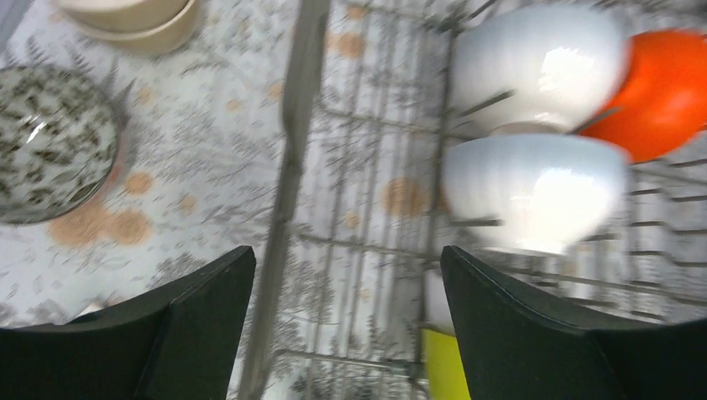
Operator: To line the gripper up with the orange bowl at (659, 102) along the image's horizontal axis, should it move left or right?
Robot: Right
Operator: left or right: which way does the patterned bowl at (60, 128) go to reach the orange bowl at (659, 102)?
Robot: Right
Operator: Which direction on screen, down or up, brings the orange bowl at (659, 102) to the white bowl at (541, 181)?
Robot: Down
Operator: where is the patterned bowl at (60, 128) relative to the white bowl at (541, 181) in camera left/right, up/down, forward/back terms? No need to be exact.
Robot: Left 353 mm / up 49 mm / forward 88 mm
